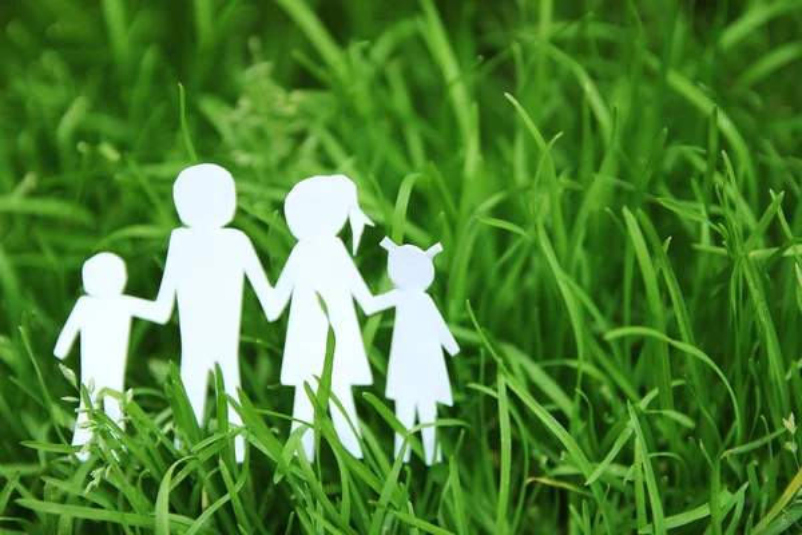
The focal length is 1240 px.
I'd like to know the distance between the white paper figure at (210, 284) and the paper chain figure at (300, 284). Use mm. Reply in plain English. It's about 28mm.
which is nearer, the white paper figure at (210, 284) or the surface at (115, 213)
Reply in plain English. The white paper figure at (210, 284) is closer to the camera.
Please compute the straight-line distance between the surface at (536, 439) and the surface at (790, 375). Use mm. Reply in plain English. Roughly 80mm in a straight line.
